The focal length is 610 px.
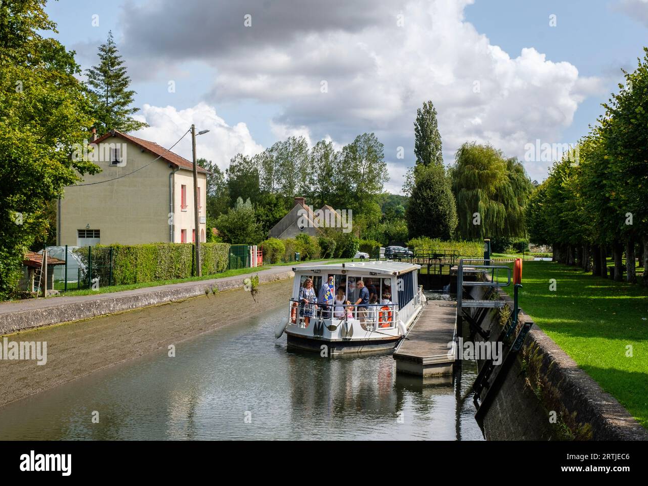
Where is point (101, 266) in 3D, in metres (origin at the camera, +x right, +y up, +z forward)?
(-9.64, -1.02, 26.57)

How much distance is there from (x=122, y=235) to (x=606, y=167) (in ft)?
100

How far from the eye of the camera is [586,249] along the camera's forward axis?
1664 inches

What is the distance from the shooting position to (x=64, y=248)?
32.0 meters

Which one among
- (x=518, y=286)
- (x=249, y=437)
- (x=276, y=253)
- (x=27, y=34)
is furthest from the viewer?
(x=276, y=253)

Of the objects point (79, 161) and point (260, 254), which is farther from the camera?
point (260, 254)

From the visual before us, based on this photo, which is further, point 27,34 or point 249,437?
point 27,34

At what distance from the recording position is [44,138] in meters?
21.1

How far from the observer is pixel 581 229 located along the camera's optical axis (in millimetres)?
32670

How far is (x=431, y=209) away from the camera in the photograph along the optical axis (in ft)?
191

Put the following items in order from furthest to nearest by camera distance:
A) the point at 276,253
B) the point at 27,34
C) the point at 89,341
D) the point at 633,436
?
1. the point at 276,253
2. the point at 27,34
3. the point at 89,341
4. the point at 633,436

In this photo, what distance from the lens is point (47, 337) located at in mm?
16181

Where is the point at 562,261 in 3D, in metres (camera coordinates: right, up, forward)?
(23.19, -1.81, 59.63)

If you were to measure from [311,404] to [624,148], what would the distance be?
13562 millimetres

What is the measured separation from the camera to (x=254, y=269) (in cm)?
4310

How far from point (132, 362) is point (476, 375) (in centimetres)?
1001

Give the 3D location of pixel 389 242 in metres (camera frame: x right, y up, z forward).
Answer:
(7.87, 0.03, 73.62)

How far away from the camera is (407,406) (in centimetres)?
1402

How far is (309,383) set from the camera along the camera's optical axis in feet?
52.8

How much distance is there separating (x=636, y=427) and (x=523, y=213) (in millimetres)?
53772

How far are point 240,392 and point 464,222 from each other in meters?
46.4

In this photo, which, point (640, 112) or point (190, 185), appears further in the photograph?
point (190, 185)
